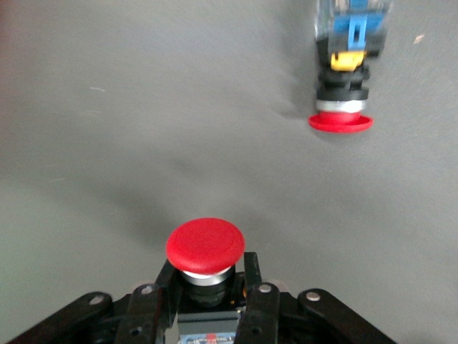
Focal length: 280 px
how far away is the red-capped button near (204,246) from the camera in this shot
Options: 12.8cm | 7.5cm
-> 12.8cm
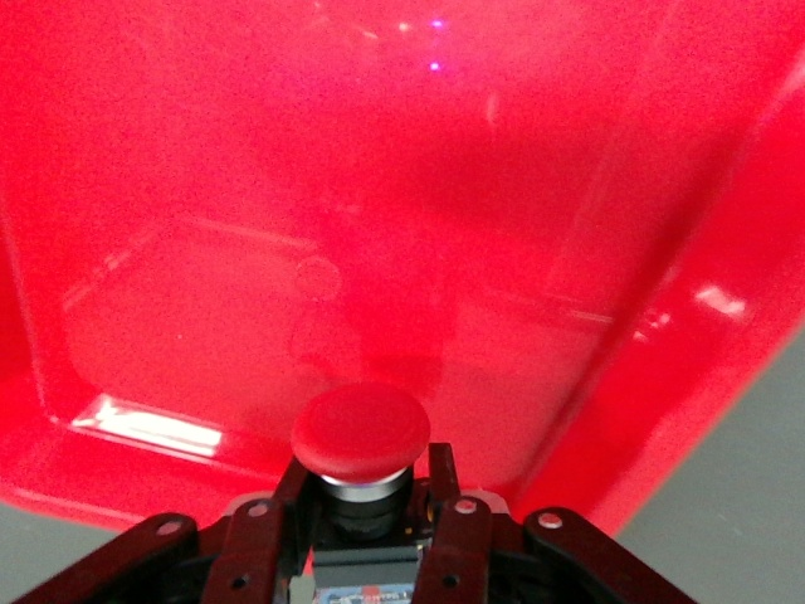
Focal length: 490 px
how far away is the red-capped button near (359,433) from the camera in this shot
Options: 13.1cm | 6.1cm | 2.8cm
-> 13.1cm
